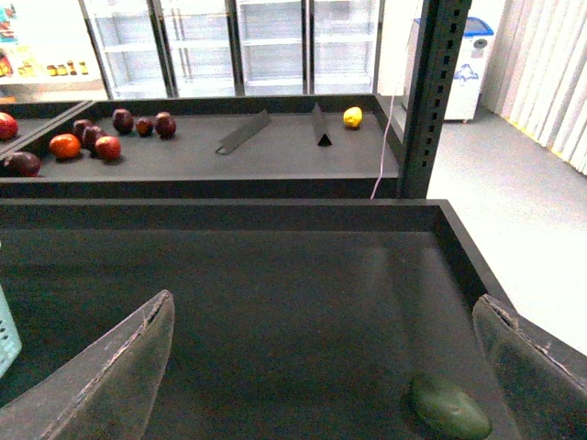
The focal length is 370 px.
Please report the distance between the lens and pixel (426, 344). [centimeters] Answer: 55.4
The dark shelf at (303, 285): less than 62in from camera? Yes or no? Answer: Yes
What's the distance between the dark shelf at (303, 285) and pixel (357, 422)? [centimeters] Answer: 26.3
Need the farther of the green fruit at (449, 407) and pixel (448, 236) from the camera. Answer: pixel (448, 236)
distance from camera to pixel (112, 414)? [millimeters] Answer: 72
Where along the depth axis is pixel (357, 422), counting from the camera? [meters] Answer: 0.453
